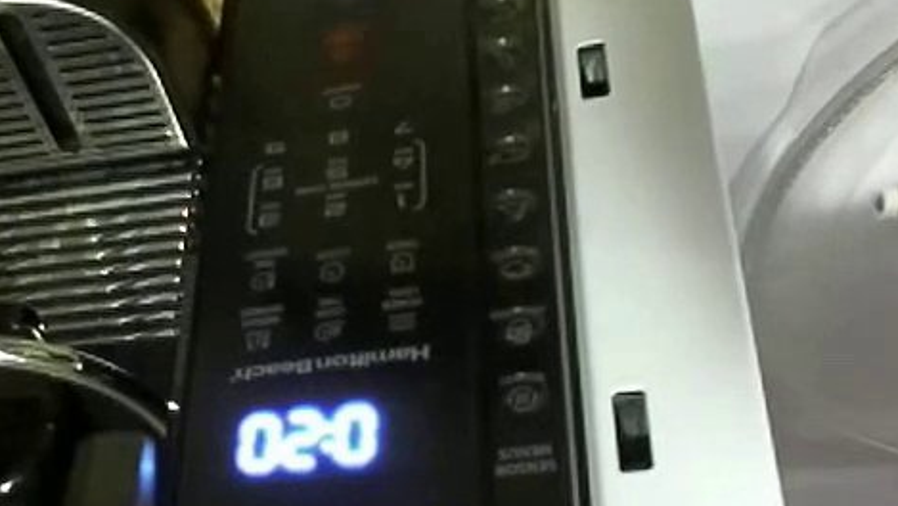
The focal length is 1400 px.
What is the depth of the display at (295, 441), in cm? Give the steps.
Physical size ≈ 3.5 cm
Endpoints: (236, 446), (379, 434)
Size in the image = √((379 − 236)² + (446 − 434)²) = 144 px
Distance from the camera = focal length × physical size ÷ size in the image = 1400 × 3.5 ÷ 144 = 34.0 cm
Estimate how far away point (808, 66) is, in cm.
46.6
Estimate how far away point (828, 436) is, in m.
0.62
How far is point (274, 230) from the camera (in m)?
0.38
